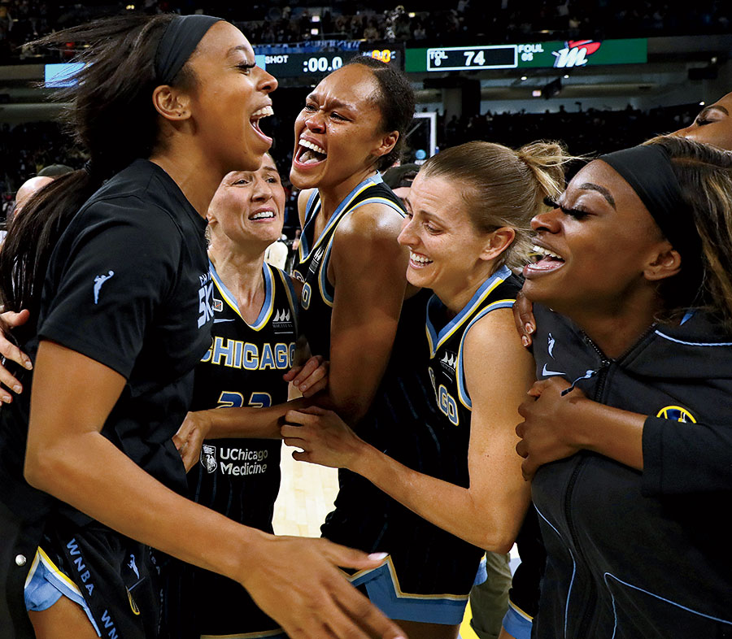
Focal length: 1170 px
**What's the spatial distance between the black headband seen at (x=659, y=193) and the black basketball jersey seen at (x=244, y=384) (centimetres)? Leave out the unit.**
89.5

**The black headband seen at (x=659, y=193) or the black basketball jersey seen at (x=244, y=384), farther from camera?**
black basketball jersey

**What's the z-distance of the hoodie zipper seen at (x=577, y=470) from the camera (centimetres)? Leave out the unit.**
160.0

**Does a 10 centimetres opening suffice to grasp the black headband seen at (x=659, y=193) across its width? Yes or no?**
Yes

